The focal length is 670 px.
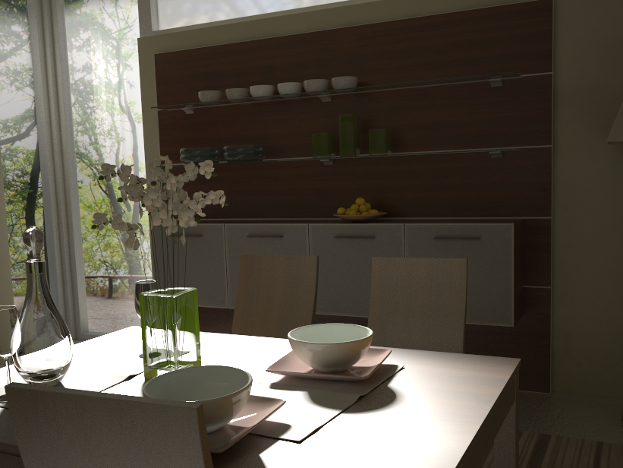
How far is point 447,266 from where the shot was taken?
7.94 ft

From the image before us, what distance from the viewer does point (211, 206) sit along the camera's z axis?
4.87 metres

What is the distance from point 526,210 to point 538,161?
285 millimetres

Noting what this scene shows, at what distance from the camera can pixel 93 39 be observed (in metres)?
5.40

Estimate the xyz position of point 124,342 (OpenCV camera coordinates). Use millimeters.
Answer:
(-634, 368, 2272)

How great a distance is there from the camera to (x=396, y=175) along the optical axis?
425 centimetres

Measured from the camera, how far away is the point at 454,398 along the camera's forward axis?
1.59m

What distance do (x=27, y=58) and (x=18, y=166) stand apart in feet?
2.84

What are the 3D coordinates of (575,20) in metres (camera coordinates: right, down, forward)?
(1.46, -1.18, 3.77)

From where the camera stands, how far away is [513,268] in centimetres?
365

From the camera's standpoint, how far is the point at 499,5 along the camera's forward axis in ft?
12.8

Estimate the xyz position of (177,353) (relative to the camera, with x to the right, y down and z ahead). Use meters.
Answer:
(-0.34, 0.31, 1.71)

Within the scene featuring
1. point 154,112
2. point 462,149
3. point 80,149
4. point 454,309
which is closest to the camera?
point 454,309

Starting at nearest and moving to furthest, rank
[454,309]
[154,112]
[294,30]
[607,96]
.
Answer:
[454,309] → [607,96] → [294,30] → [154,112]

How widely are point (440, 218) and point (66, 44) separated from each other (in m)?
3.43

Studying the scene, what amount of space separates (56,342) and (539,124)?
9.90ft

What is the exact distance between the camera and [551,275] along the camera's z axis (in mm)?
3898

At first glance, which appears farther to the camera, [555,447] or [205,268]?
[205,268]

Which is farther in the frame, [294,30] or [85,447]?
[294,30]

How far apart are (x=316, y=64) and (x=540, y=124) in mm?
1471

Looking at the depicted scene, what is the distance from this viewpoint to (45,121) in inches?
218

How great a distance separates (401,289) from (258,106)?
98.6 inches

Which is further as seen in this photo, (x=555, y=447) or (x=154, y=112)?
(x=154, y=112)
